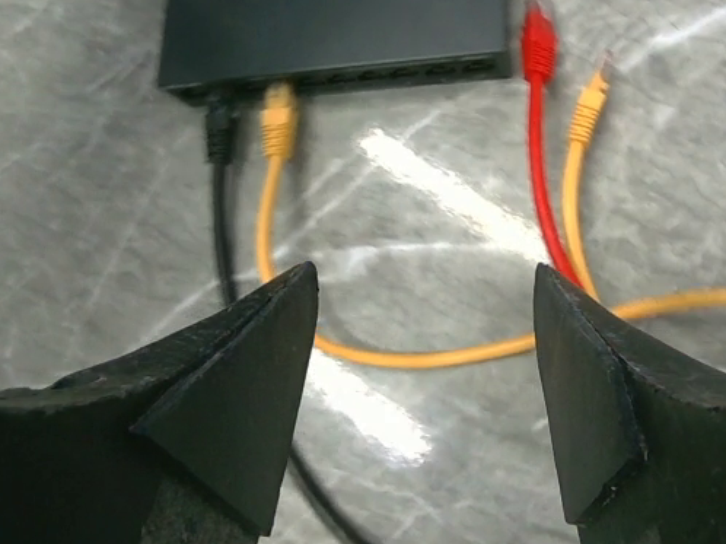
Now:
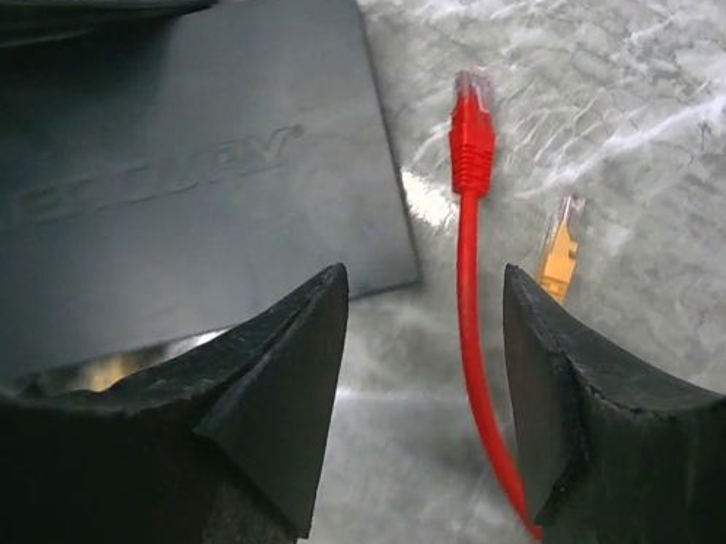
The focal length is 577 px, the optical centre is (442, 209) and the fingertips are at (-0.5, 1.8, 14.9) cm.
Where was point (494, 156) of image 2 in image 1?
[558, 60]
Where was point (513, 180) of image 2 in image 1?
[573, 75]
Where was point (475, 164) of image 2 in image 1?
[541, 55]
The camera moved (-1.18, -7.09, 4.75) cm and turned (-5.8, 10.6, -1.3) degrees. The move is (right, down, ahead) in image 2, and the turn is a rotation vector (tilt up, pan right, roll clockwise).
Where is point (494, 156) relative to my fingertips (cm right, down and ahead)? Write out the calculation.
Match in image 1: (558, 60)
Lens distortion: small
With the camera's turn undone = (558, 60) rotated by (5.8, -10.6, 1.3) degrees = (456, 1)
Parallax in y = 1 - 156 = -155 px
Pixels from centre = 1 - 209 = -208 px
Depth = (focal length × move down - pixels from centre × move ahead) / parallax = (577 × (-7.09) - (-208) × 4.75) / (-155) = (-4090.93 - (-988)) / (-155) = -3102.93 / (-155) = 20.0 cm
Right of the camera = (x - centre x) × depth / focal length = (494 - 442) × 20.0 / 577 = 1.8 cm
Down from the camera = (y - centre y) × depth / focal length = (156 - 209) × 20.0 / 577 = -1.8 cm
From the fingertips = (right, down, depth) - fingertips = (1.8, -1.8, 20.0) - (-0.5, 1.8, 14.9) = (2.3, -3.6, 5.1) cm
Would the fingertips close on that exact spot? no
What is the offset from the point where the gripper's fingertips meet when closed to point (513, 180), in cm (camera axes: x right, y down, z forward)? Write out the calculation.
Match in image 1: (573, 75)
Lens distortion: small
With the camera's turn undone = (573, 75) rotated by (5.8, -10.6, 1.3) degrees = (470, 18)
Parallax in y = 18 - 180 = -162 px
Pixels from centre = 18 - 209 = -191 px
Depth = (focal length × move down - pixels from centre × move ahead) / parallax = (577 × (-7.09) - (-191) × 4.75) / (-162) = (-4090.93 - (-907.25)) / (-162) = -3183.68 / (-162) = 19.7 cm
Right of the camera = (x - centre x) × depth / focal length = (513 - 442) × 19.7 / 577 = 2.4 cm
Down from the camera = (y - centre y) × depth / focal length = (180 - 209) × 19.7 / 577 = -1.0 cm
From the fingertips = (right, down, depth) - fingertips = (2.4, -1.0, 19.7) - (-0.5, 1.8, 14.9) = (2.9, -2.8, 4.8) cm
Would the fingertips close on that exact spot? no
